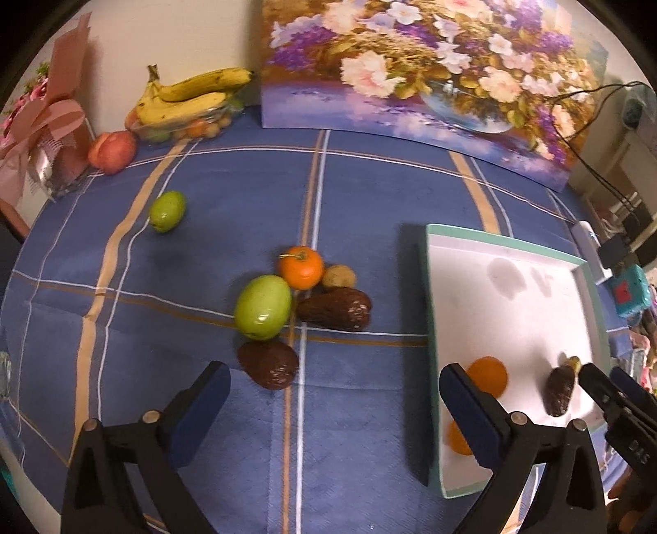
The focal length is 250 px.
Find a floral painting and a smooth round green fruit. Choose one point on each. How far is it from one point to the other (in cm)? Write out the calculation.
Floral painting: pixel (446, 97), depth: about 25.7 cm
Smooth round green fruit: pixel (265, 299), depth: about 17.1 cm
Offset across the image: about 35.4 cm
Depth offset = 25.7 - 17.1 = 8.6 cm
Distance = sqrt(offset across the image^2 + depth offset^2) = sqrt(35.4^2 + 8.6^2) = 36.4 cm
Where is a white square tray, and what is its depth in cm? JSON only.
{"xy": [521, 303], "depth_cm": 21.8}
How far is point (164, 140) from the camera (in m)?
0.297
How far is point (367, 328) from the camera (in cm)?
19.9
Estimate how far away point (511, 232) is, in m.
0.252
